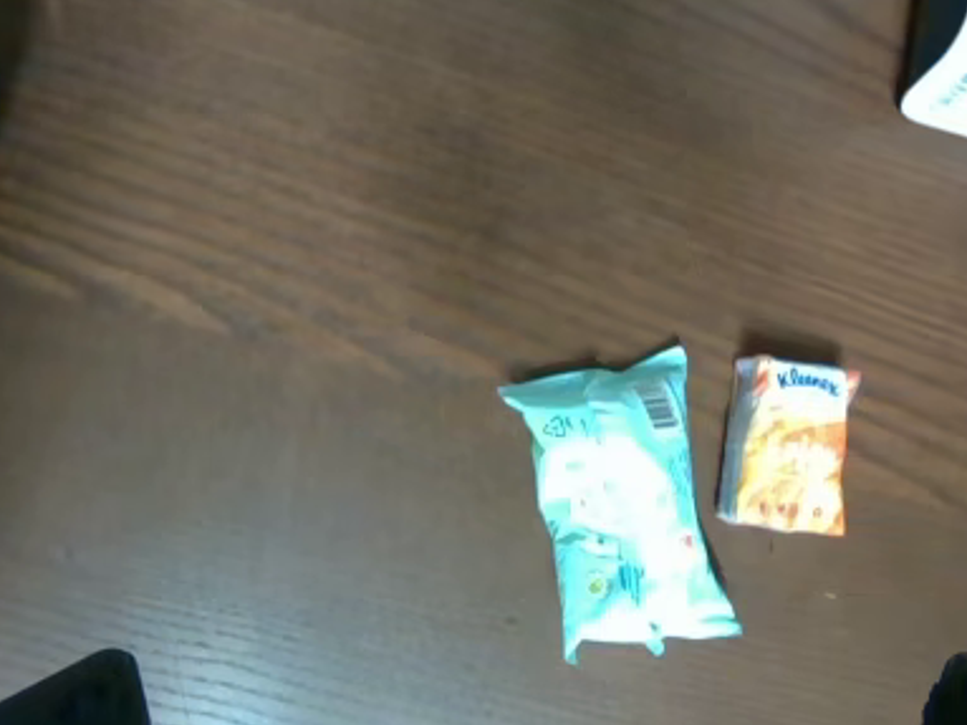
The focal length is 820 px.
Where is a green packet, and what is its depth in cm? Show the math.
Location: (607, 418)
Opposite edges: (591, 369), (659, 651)
Apparent size = sqrt((659 - 591)^2 + (651 - 369)^2) = 290 px
Physical size: about 12.2 cm
Distance = focal length * physical size / apparent size = 820 * 12.2 / 290 = 34.5 cm
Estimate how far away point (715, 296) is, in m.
0.381
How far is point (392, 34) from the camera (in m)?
0.361
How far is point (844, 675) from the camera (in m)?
0.383
